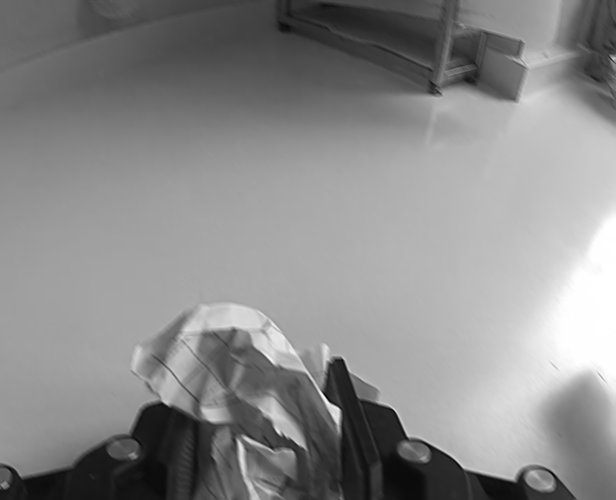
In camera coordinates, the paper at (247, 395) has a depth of 9 cm.
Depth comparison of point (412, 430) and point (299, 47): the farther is point (299, 47).
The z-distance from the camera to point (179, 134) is 27 cm.
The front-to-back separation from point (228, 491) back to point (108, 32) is 25 cm.
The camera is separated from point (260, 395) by 9 cm.
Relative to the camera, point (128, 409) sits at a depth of 14 cm.
